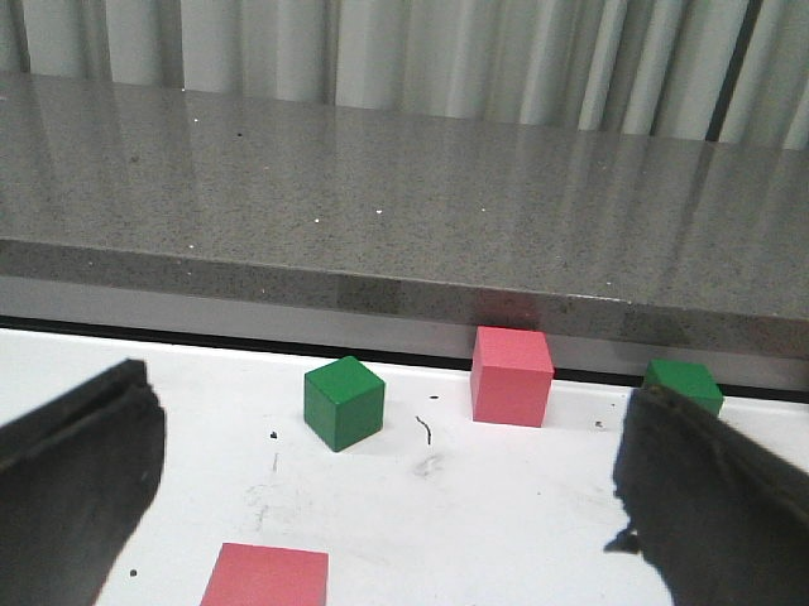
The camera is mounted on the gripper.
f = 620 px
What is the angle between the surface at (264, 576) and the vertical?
88°
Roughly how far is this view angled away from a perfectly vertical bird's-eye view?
59°
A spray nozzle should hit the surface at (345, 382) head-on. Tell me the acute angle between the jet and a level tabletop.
89°
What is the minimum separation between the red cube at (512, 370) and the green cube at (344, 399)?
3 inches
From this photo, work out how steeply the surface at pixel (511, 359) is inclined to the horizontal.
2°
